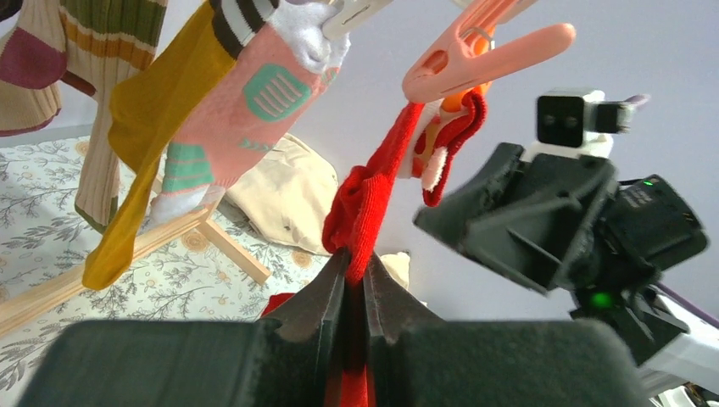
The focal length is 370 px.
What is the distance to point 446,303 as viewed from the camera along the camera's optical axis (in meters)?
0.799

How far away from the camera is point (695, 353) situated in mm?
320

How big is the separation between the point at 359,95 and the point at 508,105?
0.277 m

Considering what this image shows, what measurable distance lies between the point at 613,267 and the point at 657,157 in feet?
1.371

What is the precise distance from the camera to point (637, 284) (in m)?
0.303

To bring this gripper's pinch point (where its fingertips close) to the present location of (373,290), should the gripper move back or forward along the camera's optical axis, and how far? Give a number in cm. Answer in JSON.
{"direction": "back", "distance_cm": 5.3}

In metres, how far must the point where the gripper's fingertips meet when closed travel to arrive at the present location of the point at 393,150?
0.044

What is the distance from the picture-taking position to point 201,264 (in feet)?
1.666

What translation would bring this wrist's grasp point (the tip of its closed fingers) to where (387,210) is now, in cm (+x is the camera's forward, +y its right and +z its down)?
(62.3, 5.8, -1.2)

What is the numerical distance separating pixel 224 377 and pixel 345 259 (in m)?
0.087

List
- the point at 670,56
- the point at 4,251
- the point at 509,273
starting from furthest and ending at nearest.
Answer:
1. the point at 670,56
2. the point at 4,251
3. the point at 509,273

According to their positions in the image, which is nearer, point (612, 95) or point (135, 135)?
point (135, 135)

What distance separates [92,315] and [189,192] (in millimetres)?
194

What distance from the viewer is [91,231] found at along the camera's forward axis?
17.39 inches

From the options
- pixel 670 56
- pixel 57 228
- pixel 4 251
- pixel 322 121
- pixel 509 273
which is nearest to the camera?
pixel 509 273

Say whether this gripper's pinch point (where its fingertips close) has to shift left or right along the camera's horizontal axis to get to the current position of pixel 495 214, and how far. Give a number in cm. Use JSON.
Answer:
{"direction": "right", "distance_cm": 8.4}

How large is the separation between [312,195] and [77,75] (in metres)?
0.392

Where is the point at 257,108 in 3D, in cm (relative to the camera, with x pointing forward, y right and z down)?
(28.5, -8.2, -7.7)

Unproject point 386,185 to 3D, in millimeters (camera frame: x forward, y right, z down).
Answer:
(133, 9, -8)

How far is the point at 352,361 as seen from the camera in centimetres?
10.1

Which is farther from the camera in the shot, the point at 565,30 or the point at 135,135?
the point at 135,135

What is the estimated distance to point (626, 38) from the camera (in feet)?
1.851

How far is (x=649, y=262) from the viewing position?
11.62 inches

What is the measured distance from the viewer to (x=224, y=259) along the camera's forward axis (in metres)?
0.537

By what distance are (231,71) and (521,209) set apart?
0.707 ft

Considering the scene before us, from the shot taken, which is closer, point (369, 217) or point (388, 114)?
point (369, 217)

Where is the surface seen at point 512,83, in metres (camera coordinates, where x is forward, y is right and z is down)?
(0.631, 0.263, -0.216)
